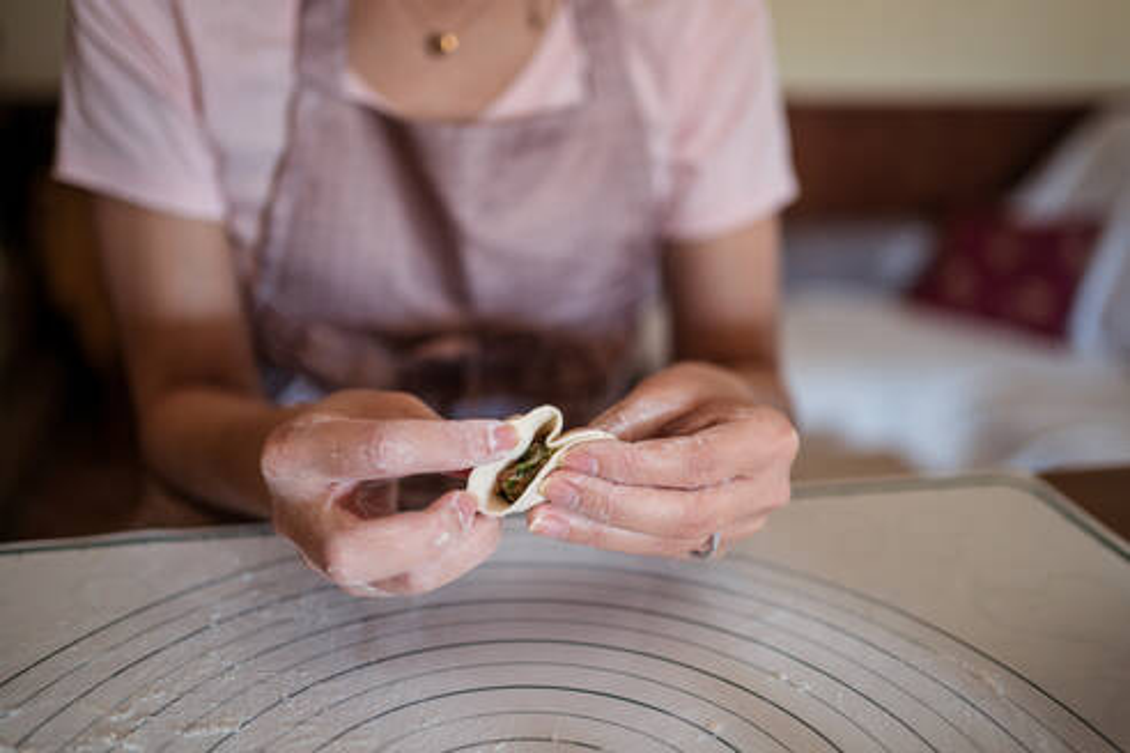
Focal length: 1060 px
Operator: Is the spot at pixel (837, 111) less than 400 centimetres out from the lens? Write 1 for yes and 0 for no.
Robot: 1
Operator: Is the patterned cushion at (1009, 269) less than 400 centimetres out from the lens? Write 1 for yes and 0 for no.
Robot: 1
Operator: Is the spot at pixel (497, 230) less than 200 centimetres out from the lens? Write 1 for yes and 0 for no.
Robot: 1
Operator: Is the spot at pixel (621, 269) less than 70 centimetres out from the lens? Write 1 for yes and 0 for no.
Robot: 0
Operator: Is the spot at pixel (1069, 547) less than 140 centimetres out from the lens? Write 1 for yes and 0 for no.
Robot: 1
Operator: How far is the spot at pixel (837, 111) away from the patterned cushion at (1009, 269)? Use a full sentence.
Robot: The distance of the spot at pixel (837, 111) from the patterned cushion at (1009, 269) is about 0.549 metres.
